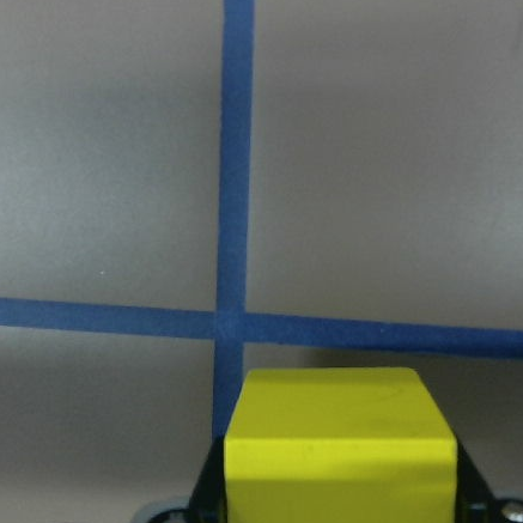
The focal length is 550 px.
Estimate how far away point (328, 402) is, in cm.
14.0
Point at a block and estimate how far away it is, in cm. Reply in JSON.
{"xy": [341, 455], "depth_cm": 12.2}
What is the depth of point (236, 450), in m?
0.122
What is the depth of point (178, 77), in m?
0.180
